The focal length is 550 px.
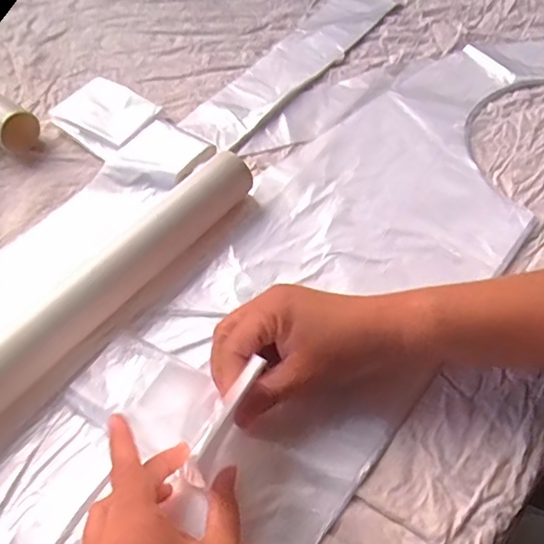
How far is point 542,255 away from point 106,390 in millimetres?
326

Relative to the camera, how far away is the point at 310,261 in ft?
1.350

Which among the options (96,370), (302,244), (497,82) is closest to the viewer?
(96,370)

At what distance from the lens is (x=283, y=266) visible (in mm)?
409

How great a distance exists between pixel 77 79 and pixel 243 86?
0.558ft

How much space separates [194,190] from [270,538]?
24.6 cm

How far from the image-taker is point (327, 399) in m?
0.330

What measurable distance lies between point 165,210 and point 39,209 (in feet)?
0.381

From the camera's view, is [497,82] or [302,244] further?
[497,82]

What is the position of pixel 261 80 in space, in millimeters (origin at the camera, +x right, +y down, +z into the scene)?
(-11, -189, 539)

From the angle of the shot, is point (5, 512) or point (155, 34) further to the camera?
point (155, 34)

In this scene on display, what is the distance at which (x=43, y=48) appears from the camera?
1.914ft

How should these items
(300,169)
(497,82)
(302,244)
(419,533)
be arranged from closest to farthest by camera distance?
(419,533)
(302,244)
(300,169)
(497,82)

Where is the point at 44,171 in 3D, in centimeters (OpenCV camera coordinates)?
(-19.7, -8.7, 47.3)

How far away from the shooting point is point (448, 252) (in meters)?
0.411

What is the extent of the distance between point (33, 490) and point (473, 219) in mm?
361

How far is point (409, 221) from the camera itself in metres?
0.431

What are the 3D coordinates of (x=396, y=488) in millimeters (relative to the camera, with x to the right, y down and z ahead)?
(73, 127, 320)

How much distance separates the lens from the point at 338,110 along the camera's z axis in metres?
0.510

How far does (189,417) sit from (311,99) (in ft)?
1.084

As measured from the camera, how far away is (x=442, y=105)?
1.652 feet

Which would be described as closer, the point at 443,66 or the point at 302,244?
the point at 302,244

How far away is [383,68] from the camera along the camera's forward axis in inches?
21.23
